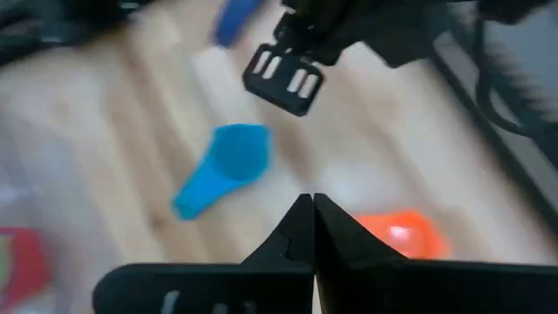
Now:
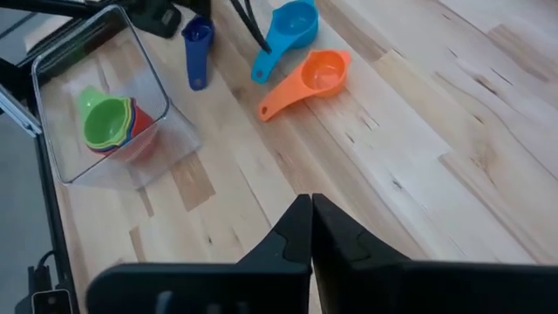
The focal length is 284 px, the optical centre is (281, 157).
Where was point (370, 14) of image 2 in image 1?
[330, 151]
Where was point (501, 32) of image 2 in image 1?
[458, 216]
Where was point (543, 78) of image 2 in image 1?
hidden
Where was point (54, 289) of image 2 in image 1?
out of view
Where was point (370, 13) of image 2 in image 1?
[330, 150]
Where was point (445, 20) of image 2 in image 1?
[407, 184]
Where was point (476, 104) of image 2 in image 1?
hidden
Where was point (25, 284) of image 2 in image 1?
out of view
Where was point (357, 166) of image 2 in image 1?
out of view
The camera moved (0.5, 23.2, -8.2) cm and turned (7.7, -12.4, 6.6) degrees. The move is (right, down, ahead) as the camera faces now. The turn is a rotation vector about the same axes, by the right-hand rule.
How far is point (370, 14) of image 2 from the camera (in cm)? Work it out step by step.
Same point in image 1: (330, 151)
Lens distortion: small
With the camera's turn undone = (330, 151) rotated by (-7.7, 12.4, -6.6) degrees = (398, 180)
Disparity in y = 180 - 14 = 166 px
Pixels from centre = 180 - 157 = 23 px
Depth = (focal length * move down - pixels from centre * move ahead) / disparity = (284 * 23.2 - 23 * (-8.2)) / 166 = (6588.8 - (-188.6)) / 166 = 6777.4 / 166 = 40.8 cm
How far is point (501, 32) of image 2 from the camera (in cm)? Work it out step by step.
Same point in image 1: (458, 216)
Lens distortion: small
With the camera's turn undone = (458, 216) rotated by (-7.7, 12.4, -6.6) degrees = (578, 243)
Disparity in y = 243 - 32 = 211 px
Pixels from centre = 243 - 157 = 86 px
Depth = (focal length * move down - pixels from centre * move ahead) / disparity = (284 * 23.2 - 86 * (-8.2)) / 211 = (6588.8 - (-705.2)) / 211 = 7294 / 211 = 34.6 cm
